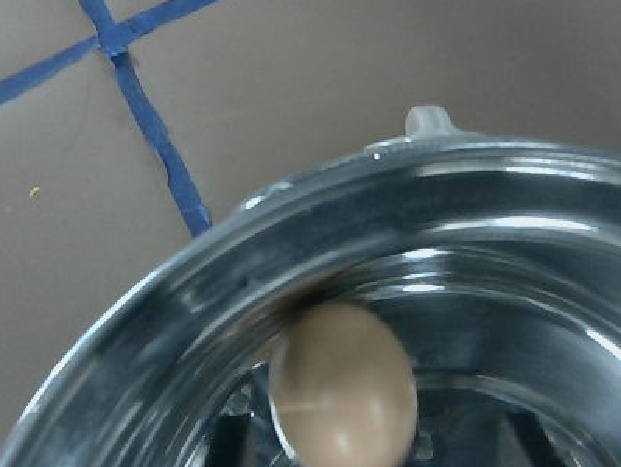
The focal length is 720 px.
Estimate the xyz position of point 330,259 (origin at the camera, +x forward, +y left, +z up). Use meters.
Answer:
(0.178, -0.005, -0.006)

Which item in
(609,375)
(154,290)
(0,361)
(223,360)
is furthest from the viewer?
(0,361)

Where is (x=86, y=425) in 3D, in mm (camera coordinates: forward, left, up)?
(156, 48, -41)

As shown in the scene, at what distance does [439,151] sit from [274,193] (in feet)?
0.13

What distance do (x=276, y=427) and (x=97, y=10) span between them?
197 mm

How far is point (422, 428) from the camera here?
23.6cm

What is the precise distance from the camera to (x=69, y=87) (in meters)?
0.30

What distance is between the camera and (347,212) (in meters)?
0.17

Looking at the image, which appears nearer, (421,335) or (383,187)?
(383,187)

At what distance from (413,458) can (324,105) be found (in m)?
0.14

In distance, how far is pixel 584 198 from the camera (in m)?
0.17

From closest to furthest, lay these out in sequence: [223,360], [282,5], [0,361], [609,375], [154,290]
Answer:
[154,290]
[223,360]
[609,375]
[0,361]
[282,5]

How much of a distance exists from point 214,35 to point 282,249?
0.531 feet

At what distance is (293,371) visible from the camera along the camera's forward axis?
20.5 centimetres

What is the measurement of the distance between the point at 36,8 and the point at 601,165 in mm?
245

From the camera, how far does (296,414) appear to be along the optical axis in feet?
0.67

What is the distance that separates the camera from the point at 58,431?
152 millimetres

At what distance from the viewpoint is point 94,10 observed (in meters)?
0.30

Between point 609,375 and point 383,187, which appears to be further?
point 609,375

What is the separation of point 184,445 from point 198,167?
13.2 cm

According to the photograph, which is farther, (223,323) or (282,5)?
(282,5)

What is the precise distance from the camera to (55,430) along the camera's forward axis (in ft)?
0.50

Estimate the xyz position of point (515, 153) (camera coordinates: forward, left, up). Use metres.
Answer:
(0.166, -0.048, 0.019)
